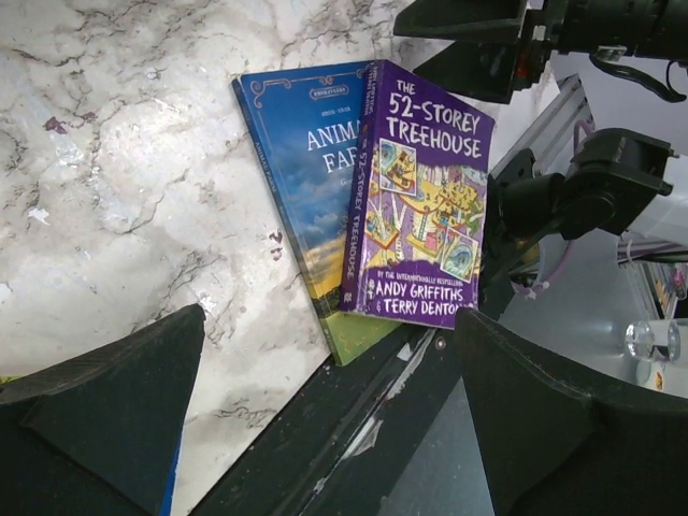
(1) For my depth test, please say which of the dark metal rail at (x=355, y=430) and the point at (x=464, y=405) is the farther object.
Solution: The point at (x=464, y=405)
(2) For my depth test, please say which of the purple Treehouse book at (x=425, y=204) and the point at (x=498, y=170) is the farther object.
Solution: The point at (x=498, y=170)
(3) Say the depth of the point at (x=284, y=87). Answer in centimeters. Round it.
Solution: 29 centimeters
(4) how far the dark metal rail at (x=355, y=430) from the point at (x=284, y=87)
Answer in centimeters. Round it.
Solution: 25 centimeters
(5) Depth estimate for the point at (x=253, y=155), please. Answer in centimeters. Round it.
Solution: 28 centimeters
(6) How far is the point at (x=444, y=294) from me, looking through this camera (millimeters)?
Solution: 345 millimeters
